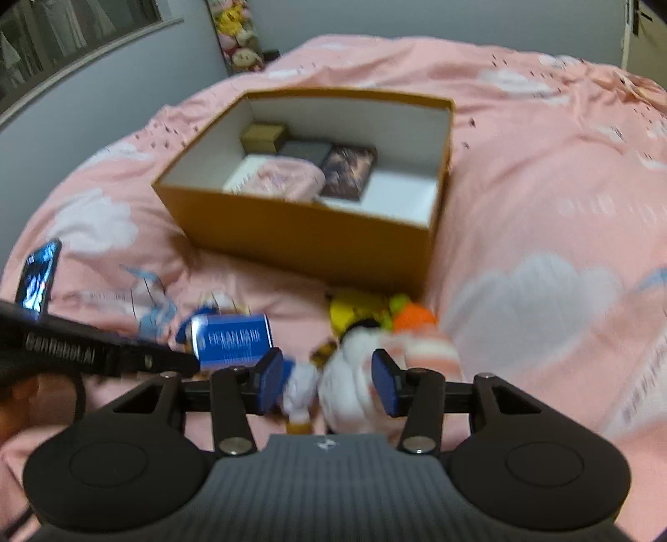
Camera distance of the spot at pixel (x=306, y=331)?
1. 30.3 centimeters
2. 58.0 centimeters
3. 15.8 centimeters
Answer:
1
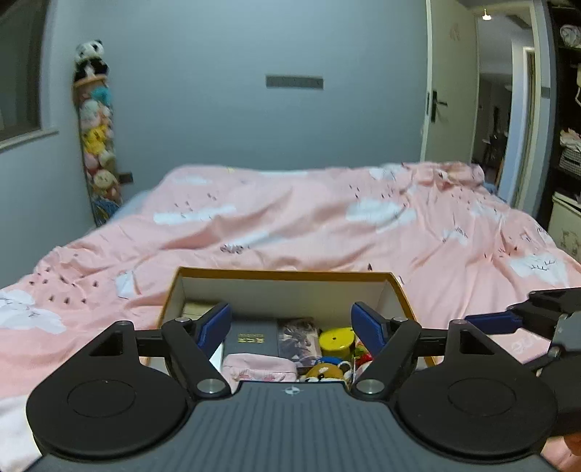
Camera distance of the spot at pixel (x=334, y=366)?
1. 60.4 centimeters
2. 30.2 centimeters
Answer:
2
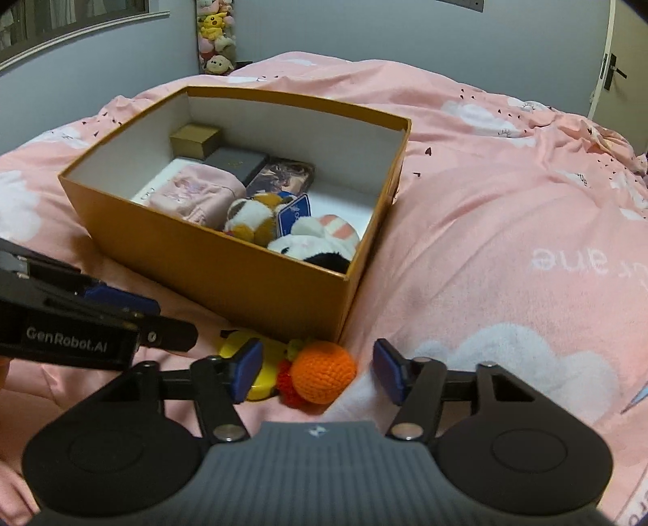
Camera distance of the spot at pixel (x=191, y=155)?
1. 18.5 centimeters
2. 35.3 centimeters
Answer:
2
